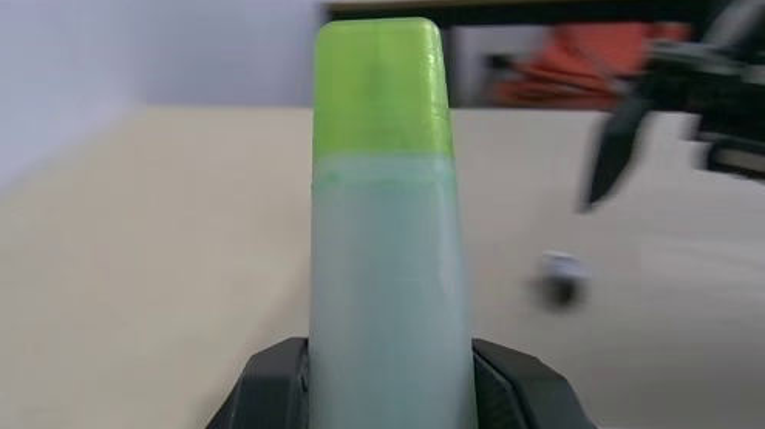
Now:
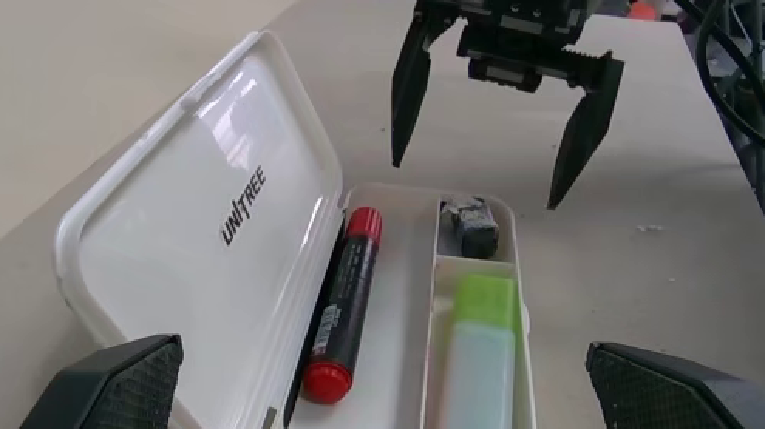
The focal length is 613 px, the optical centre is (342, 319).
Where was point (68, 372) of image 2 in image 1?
on the gripper
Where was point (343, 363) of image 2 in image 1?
out of view
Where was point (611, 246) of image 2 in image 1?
out of view
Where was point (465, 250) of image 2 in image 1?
out of view
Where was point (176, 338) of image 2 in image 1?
on the gripper
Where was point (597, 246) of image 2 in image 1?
out of view
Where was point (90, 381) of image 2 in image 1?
on the gripper
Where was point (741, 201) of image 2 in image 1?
out of view
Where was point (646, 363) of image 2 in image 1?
on the gripper
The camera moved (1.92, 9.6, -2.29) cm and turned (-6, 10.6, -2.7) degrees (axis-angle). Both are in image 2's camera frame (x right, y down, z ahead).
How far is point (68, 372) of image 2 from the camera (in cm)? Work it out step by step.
Match in image 1: it moves with the camera, so can't triangulate
Estimated depth ≈ 7.9 cm
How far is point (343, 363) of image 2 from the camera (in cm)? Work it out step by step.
Match in image 1: out of view, so can't triangulate
Estimated depth ≈ 21.8 cm
